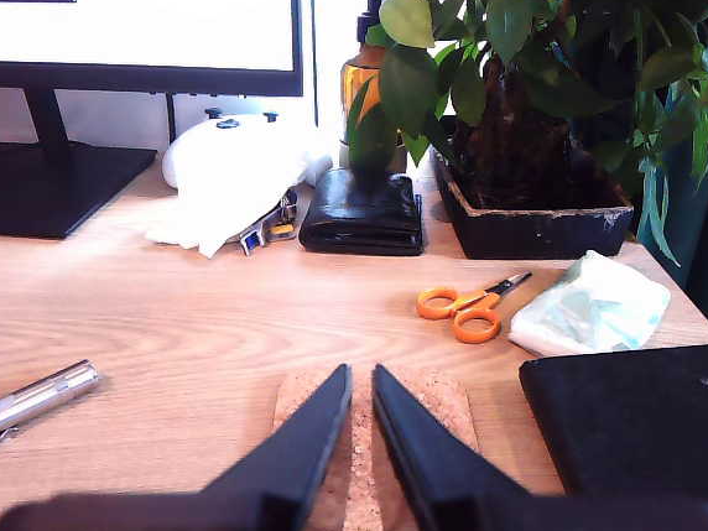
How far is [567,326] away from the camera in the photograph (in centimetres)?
31.0

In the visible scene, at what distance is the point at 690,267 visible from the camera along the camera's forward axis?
1.855 feet

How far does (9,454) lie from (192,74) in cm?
26.6

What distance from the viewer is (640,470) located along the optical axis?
228 millimetres

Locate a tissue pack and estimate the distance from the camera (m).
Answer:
[593,306], 0.317 m

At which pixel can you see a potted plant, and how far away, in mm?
(531, 199), 469 mm

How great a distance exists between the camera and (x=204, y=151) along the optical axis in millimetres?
454

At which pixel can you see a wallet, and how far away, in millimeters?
(360, 211), 434 millimeters

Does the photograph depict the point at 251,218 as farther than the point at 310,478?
Yes

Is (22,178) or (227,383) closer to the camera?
(227,383)

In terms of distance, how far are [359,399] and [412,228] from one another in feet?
0.550

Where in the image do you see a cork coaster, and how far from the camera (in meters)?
(440, 395), 0.293 meters

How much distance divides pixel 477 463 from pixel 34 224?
46.3 cm

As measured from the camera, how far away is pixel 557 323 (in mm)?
313

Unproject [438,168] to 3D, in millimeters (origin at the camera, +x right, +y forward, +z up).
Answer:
(76, 502, 87)

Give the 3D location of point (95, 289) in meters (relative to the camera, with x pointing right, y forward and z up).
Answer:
(-0.176, 0.387, -0.016)

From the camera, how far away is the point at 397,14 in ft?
1.196

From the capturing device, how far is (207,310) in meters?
0.365

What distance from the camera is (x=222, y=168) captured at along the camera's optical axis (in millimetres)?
449

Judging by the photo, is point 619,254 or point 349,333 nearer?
point 349,333

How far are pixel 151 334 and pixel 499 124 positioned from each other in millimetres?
298
